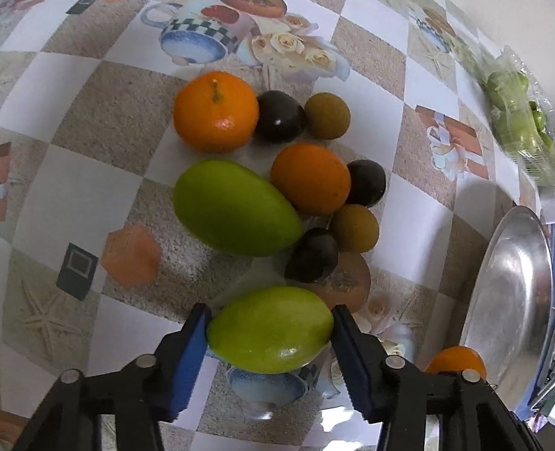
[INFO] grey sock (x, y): No grey sock visible
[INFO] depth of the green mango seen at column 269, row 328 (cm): 9.8
